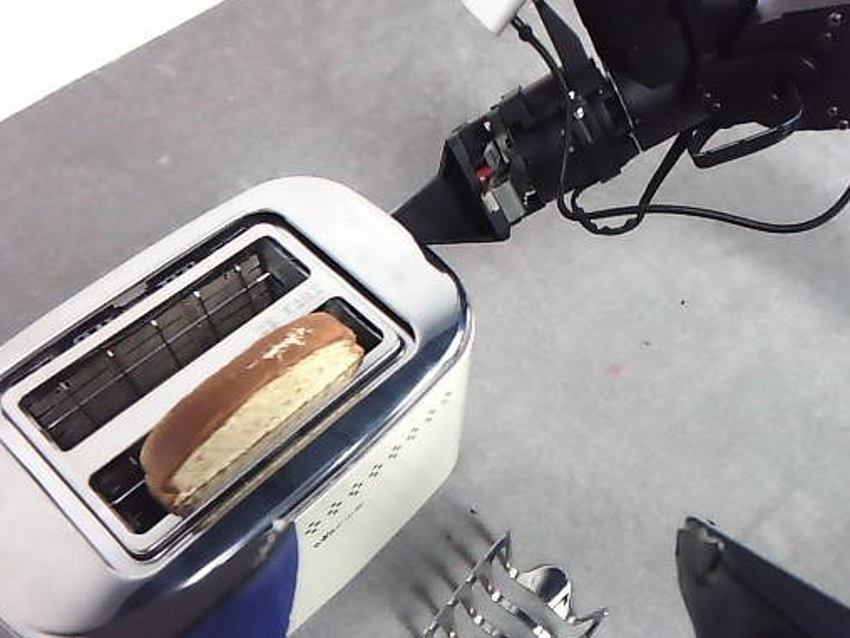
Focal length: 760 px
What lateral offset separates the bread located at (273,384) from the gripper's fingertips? To line the gripper up with the bread located at (273,384), it needs to move 8.5 centimeters left.
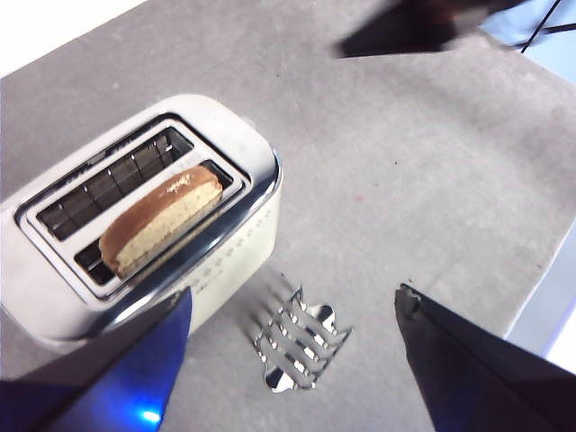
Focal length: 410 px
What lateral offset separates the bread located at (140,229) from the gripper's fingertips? To line the gripper up with the bread located at (140,229), it needs to move 10.8 centimeters left.
